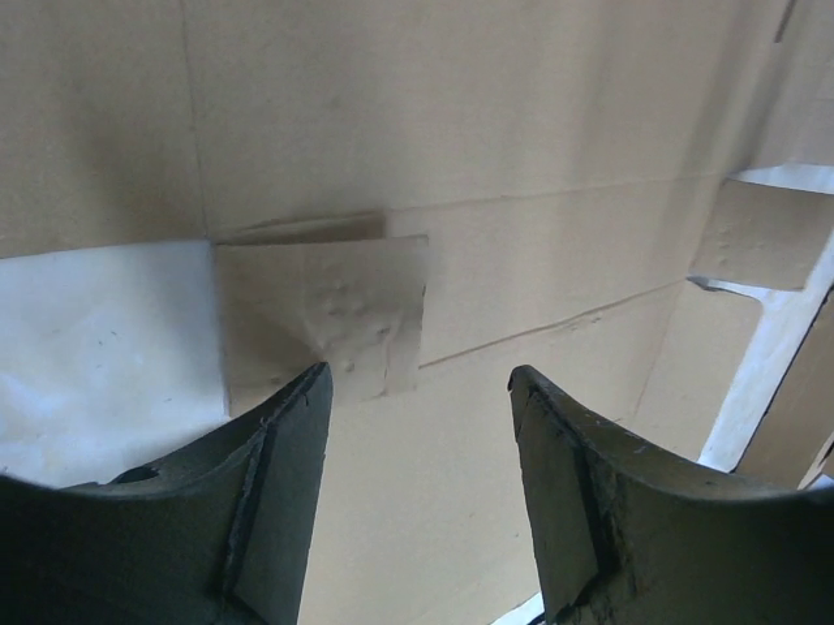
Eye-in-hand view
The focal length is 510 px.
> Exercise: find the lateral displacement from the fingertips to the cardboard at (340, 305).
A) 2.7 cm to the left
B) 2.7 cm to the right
A
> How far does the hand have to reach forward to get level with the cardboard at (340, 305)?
2.1 cm.
